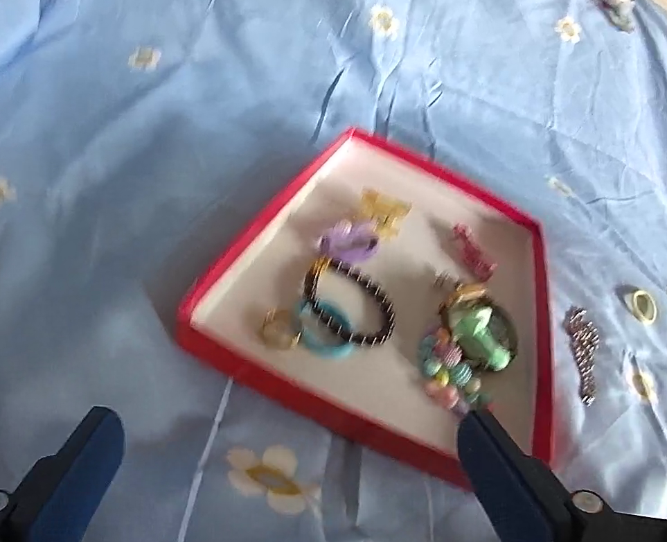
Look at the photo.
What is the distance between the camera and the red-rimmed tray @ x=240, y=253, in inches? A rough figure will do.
It's roughly 10 in from the lens.

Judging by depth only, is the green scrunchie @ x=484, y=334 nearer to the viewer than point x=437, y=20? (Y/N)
Y

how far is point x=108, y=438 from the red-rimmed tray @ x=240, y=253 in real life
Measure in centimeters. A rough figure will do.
Around 17 cm, point to point.

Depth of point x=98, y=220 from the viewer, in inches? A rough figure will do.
Roughly 11 in from the viewpoint.

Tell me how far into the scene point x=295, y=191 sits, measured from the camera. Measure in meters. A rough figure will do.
It's about 0.31 m away.

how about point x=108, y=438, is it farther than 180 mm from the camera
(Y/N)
N

